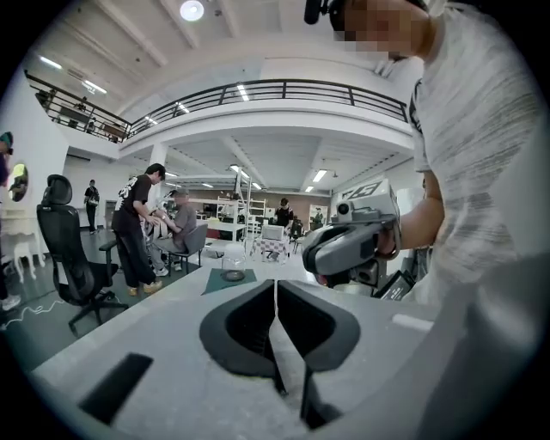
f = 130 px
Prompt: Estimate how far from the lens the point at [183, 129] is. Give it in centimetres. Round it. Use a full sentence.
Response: The depth of the point at [183, 129] is 202 cm.

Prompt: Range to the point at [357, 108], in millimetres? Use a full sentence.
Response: In this image, the depth of the point at [357, 108] is roughly 1646 mm.

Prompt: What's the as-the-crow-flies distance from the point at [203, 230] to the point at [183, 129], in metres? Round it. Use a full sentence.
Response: As the crow flies, the point at [203, 230] to the point at [183, 129] is 2.18 m.

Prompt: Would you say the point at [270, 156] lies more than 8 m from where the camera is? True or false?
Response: False

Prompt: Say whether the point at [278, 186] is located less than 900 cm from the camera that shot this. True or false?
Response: True

